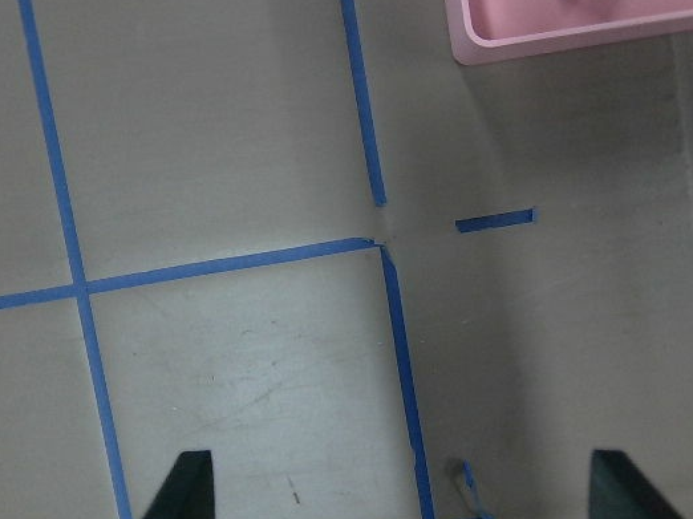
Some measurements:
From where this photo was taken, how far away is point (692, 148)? 46.4 cm.
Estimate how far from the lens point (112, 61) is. 46.7 cm.
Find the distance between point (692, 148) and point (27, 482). 59.1 cm.
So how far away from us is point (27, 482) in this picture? 52.0 cm.
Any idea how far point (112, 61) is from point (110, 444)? 30.1 cm.
